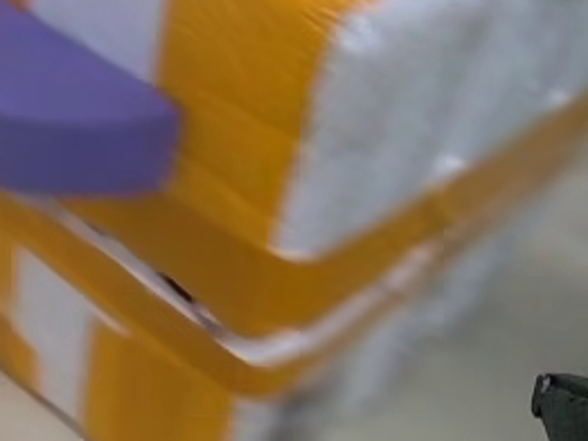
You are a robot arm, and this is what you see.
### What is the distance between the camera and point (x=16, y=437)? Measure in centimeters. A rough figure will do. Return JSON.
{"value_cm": 34}

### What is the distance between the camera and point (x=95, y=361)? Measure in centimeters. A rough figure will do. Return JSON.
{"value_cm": 31}

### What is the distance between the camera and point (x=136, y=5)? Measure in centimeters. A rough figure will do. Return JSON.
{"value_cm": 24}

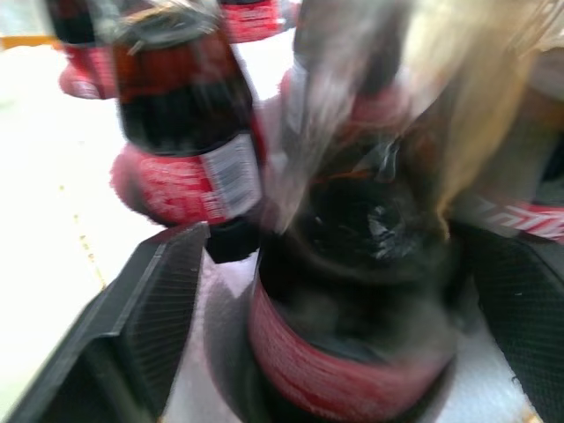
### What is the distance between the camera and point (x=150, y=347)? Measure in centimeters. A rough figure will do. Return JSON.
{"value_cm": 6}

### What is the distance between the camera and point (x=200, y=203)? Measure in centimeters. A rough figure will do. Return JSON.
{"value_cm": 12}

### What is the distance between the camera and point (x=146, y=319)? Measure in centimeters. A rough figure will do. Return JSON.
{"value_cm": 6}

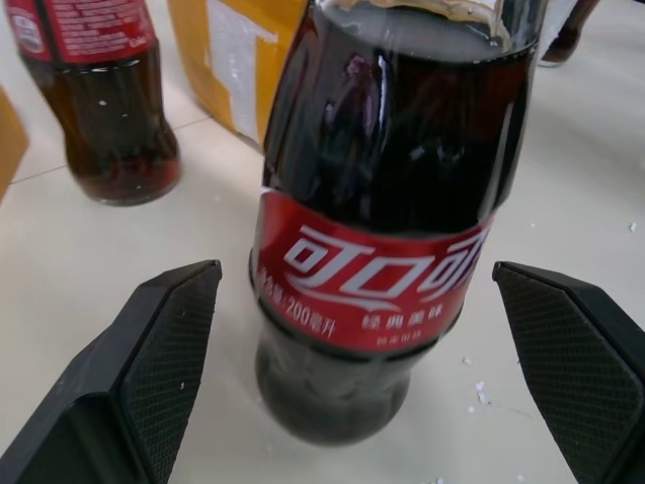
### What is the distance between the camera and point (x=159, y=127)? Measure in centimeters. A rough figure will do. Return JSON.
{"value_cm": 21}

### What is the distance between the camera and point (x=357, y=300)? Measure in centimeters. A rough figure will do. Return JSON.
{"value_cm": 8}

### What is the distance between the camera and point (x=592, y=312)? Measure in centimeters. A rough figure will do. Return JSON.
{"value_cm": 7}

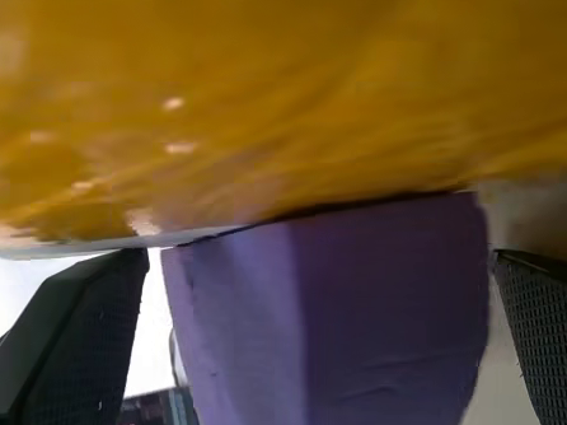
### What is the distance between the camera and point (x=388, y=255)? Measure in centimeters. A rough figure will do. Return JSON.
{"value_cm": 7}

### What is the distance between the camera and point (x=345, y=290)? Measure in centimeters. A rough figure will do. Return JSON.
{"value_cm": 6}

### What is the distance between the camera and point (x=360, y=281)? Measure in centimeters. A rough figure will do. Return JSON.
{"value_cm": 6}

